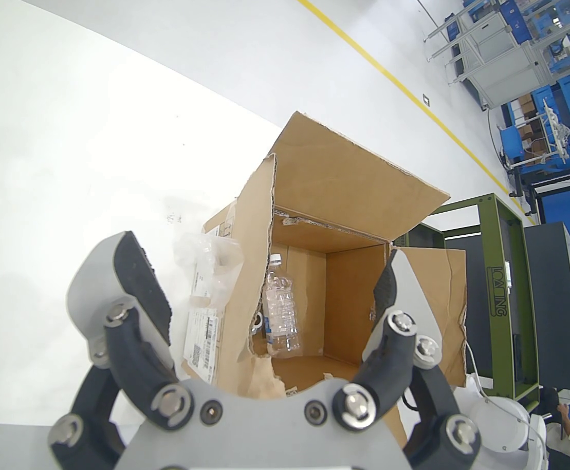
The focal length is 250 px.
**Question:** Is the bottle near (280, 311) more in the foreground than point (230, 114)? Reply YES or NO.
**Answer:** YES

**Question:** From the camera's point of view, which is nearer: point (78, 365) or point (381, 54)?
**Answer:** point (78, 365)

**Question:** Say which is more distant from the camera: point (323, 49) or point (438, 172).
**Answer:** point (438, 172)

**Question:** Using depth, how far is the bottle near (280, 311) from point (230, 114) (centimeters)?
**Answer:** 41.0

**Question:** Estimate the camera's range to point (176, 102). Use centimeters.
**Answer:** 43.7

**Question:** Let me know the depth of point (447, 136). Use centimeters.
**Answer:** 284.0

